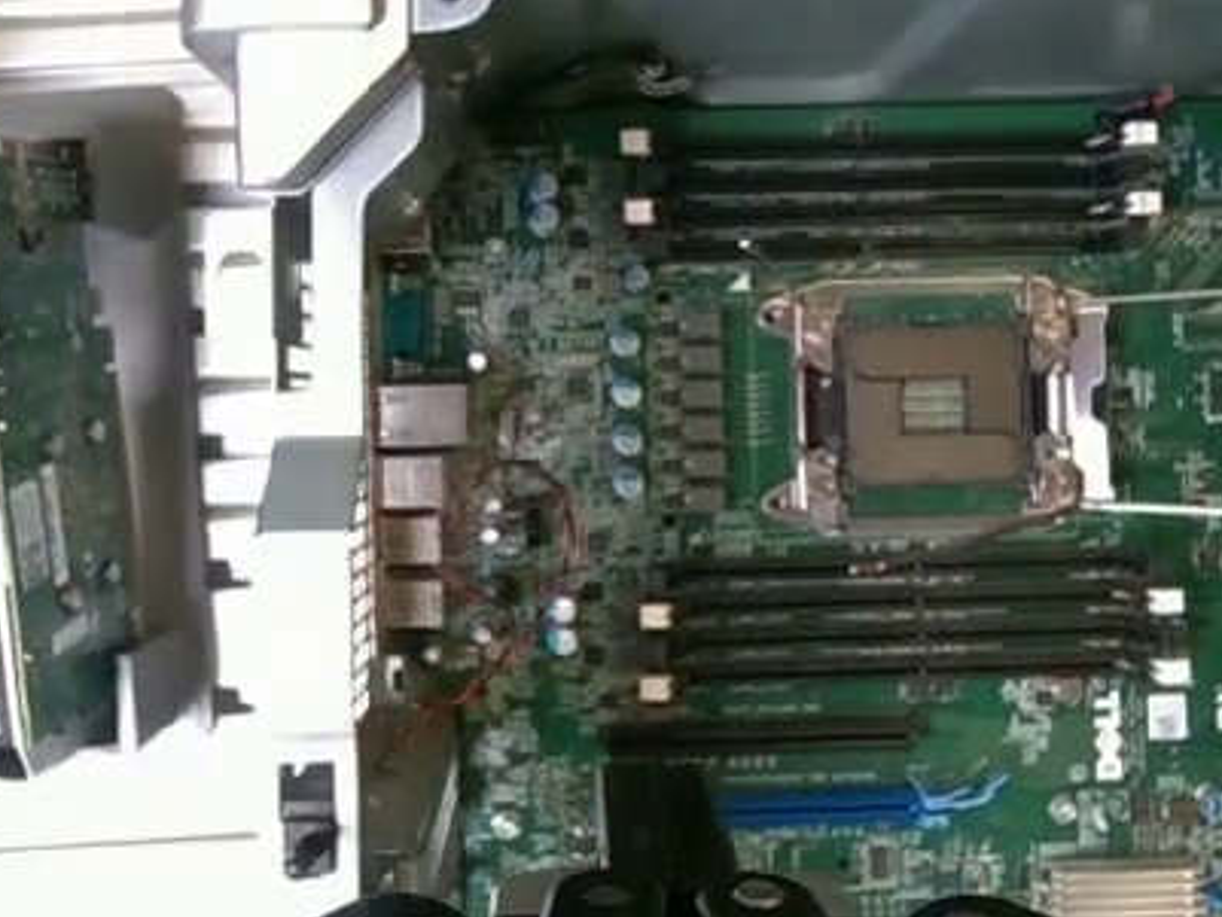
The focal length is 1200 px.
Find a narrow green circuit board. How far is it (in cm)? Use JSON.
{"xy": [38, 473], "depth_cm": 30.7}
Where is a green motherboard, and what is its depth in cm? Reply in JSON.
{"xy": [979, 619], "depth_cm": 35.5}
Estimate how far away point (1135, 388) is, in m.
0.362
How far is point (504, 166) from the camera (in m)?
0.364
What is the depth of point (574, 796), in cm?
35.6
